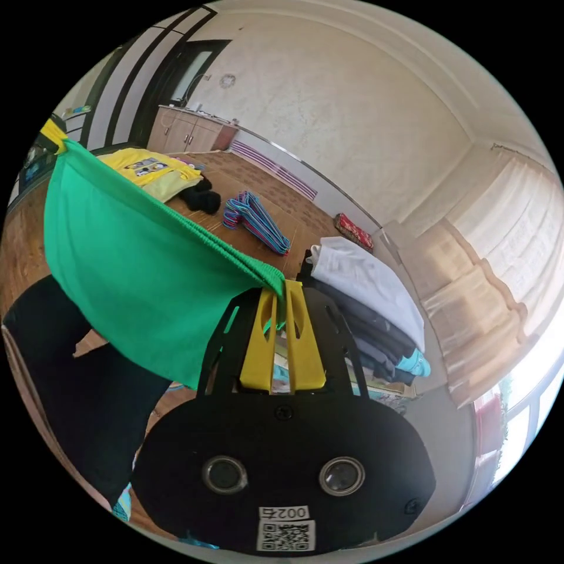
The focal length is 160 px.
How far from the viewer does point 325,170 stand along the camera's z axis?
1.833 m

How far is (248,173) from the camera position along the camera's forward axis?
1500mm

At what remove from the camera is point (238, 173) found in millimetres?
1341

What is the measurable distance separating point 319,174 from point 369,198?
763 mm

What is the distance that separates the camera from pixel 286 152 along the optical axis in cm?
175.9

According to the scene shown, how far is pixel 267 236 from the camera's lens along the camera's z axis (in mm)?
753

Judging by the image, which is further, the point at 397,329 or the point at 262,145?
the point at 262,145

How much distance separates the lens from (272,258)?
792 millimetres

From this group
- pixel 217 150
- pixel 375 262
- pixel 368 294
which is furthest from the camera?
pixel 217 150

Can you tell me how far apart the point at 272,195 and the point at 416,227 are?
189.2 cm

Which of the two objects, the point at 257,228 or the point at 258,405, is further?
the point at 257,228

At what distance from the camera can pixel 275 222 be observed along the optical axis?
1.063 meters

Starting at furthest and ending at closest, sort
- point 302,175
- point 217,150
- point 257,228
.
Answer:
point 302,175 > point 217,150 > point 257,228

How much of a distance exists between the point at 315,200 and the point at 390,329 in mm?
2191

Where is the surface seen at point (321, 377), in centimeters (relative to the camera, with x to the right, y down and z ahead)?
(1.5, 3.8, 6.1)

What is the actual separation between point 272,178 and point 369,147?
4.426 feet

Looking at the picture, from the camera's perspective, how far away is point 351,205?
2.070m

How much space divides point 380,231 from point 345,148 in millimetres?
1276

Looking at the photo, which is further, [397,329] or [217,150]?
[217,150]

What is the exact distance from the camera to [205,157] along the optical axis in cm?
122.2

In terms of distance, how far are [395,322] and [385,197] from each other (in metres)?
2.348

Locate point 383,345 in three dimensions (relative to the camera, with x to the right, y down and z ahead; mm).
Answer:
(257, 155, 366)

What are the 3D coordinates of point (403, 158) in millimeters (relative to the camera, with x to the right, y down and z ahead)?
(1583, -1679, 1453)
